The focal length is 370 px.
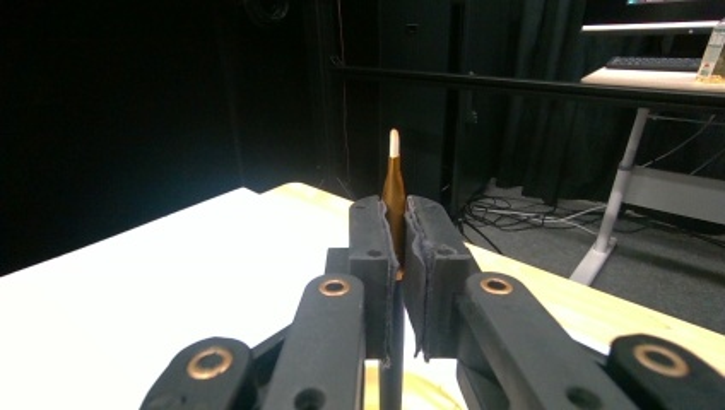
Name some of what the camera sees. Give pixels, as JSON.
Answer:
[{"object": "thin pen", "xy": [394, 183]}]

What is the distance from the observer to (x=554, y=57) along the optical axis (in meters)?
1.67

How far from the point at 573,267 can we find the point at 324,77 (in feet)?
4.02

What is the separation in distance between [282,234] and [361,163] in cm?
115.1

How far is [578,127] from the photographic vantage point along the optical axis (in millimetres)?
1761

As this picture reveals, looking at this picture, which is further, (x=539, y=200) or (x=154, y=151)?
(x=539, y=200)

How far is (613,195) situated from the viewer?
137.9 cm

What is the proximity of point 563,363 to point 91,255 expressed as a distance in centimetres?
50.9

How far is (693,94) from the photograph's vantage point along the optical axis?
767 mm

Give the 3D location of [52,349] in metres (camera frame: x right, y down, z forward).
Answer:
(-0.257, 0.120, 0.307)

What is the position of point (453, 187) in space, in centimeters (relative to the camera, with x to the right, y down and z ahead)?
(39.9, -7.7, 161.0)

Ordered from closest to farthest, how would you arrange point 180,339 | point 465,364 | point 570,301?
point 465,364
point 180,339
point 570,301

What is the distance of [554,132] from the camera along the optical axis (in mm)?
1832

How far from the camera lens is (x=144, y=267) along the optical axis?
40.5 centimetres

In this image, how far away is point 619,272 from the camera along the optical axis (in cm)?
144.4

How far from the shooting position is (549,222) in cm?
179.9

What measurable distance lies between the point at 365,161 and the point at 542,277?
1231 millimetres

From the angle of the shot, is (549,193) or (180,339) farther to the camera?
(549,193)
